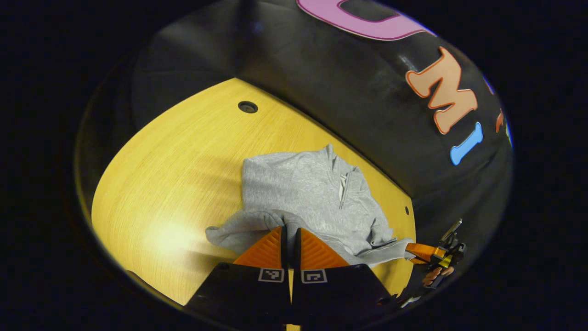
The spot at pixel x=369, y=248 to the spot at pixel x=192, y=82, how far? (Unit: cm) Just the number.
66.3

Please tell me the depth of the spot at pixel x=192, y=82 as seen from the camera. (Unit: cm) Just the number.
27.4

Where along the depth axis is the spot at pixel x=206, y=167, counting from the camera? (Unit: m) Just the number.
0.204

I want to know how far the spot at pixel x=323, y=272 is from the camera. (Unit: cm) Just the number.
6.2

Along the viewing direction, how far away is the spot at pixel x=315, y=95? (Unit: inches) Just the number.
14.1

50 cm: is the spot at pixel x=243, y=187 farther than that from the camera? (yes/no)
no

